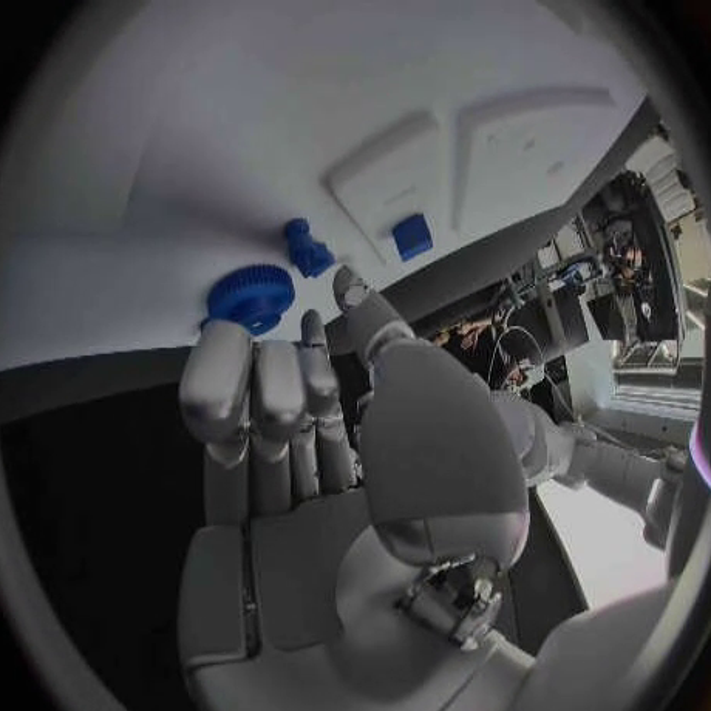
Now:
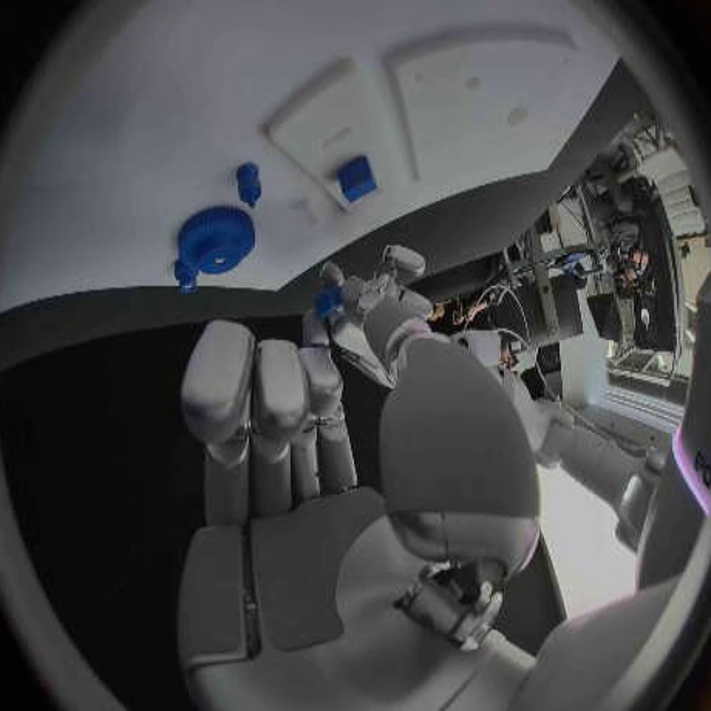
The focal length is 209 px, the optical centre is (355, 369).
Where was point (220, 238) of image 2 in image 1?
[259, 302]
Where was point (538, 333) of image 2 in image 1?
[546, 347]
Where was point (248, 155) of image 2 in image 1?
[302, 210]
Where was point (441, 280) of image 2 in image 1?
[449, 311]
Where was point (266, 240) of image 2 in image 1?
[301, 297]
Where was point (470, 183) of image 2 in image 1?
[498, 226]
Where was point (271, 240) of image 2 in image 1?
[305, 296]
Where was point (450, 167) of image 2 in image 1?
[485, 216]
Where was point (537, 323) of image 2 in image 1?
[544, 338]
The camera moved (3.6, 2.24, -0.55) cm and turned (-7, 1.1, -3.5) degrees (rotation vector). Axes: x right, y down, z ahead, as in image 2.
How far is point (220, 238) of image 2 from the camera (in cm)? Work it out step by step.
Match in image 1: (259, 302)
Lens distortion: too large to triangulate
Depth by eye ≈ 11.6 cm
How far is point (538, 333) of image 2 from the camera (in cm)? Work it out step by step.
Match in image 1: (546, 347)
Lens distortion: too large to triangulate
Depth by eye ≈ 84.6 cm
